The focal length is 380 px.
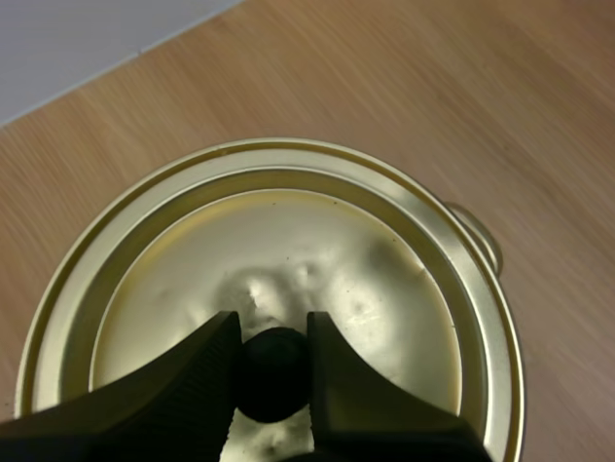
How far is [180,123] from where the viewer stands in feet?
1.005

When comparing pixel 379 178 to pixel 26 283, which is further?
pixel 26 283

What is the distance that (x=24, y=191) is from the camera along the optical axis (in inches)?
11.42

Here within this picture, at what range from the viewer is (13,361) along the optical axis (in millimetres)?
252

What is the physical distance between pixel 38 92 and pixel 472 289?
1.166 ft

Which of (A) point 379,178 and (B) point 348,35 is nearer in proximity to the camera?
(A) point 379,178

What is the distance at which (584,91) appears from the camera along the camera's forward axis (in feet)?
1.005

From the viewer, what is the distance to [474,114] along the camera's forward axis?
0.991ft

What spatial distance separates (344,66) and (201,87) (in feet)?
0.398

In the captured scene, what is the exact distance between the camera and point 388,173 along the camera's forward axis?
158 mm

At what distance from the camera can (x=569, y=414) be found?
0.234m

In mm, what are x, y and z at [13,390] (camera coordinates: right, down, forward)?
(-190, 103, 245)

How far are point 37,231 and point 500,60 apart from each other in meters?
0.394

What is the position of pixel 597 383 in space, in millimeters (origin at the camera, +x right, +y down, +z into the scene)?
(188, 98, 239)

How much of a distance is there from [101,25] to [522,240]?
15.29 inches

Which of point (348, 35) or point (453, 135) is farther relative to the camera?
point (348, 35)

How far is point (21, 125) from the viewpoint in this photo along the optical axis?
12.14 inches

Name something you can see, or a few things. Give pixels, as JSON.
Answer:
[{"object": "pot handle", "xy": [480, 237]}, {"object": "lid", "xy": [288, 233]}]
